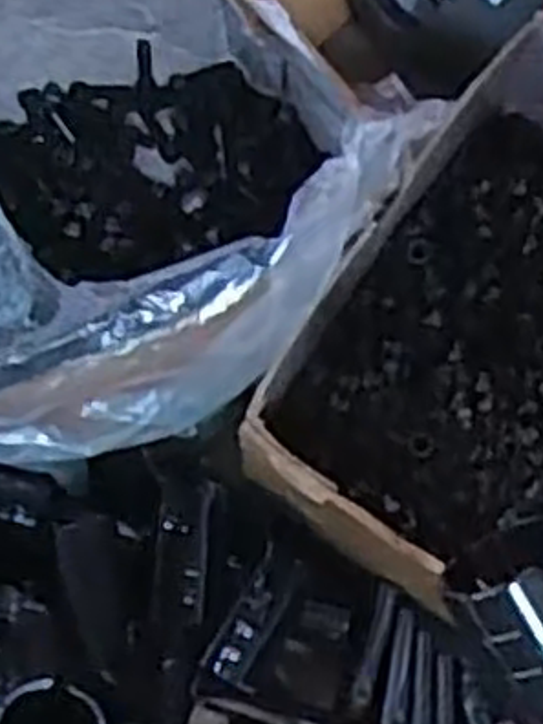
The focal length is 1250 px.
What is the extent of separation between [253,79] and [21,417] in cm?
22.7

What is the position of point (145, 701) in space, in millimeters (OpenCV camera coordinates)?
(-47, 127, 464)

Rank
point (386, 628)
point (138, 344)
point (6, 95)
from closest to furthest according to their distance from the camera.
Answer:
point (138, 344), point (386, 628), point (6, 95)

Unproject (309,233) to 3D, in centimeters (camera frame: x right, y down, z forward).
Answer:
(1.3, -4.5, 43.2)

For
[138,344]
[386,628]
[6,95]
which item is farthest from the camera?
[6,95]

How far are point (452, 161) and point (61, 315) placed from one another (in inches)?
7.20

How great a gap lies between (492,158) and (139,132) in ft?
0.530

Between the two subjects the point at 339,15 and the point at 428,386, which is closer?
the point at 428,386

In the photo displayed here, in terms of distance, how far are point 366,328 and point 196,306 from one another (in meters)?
0.100

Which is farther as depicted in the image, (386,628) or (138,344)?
(386,628)

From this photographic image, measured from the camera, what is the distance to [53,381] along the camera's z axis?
15.96 inches

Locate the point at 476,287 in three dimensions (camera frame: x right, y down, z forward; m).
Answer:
(0.082, -0.030, 0.497)

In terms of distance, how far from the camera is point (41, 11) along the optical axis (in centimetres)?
51.5

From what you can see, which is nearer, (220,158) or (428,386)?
(428,386)

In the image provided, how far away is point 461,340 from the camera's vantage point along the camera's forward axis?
49.0 centimetres

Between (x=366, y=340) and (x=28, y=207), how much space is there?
158 mm

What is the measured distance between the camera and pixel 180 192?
0.554 meters

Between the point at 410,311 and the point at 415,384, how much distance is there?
3.0cm

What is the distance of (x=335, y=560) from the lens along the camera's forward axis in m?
0.477

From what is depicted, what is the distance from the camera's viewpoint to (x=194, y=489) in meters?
0.476

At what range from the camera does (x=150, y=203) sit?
54.8 centimetres

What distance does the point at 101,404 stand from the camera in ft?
1.381

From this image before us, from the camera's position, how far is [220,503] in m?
0.474
